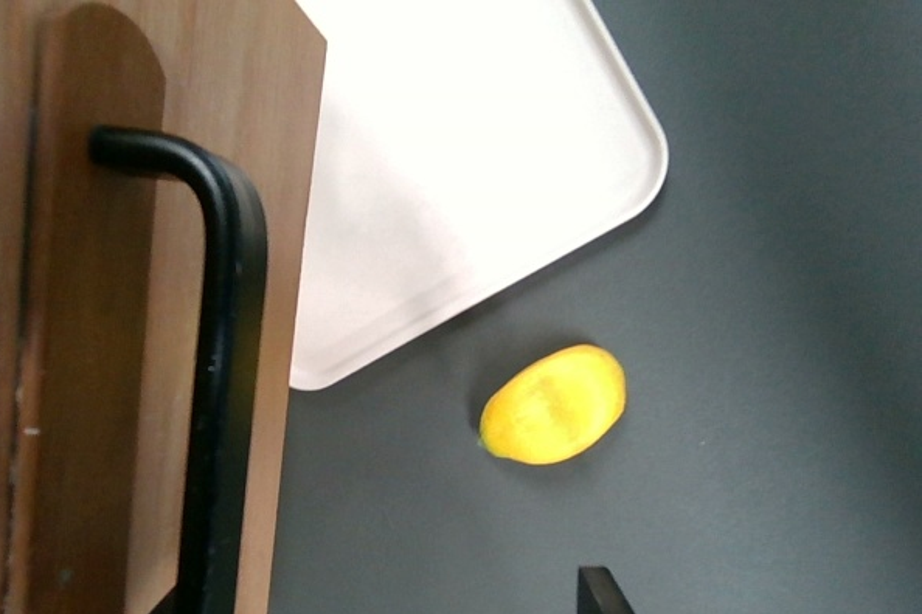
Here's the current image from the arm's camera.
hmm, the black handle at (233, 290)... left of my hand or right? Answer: Left.
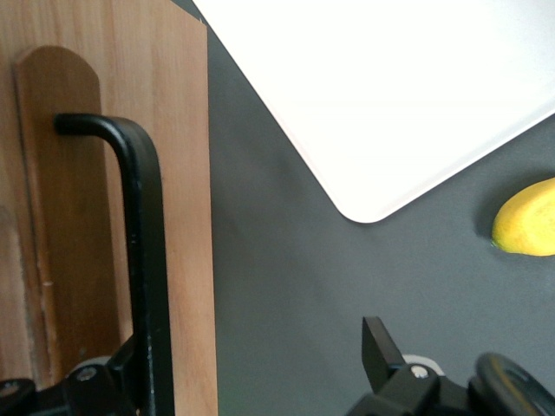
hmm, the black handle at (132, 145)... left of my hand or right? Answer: Left.
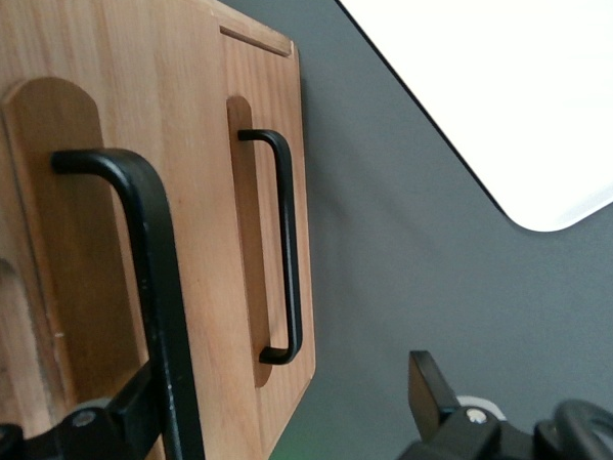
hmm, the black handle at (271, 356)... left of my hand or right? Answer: Left.
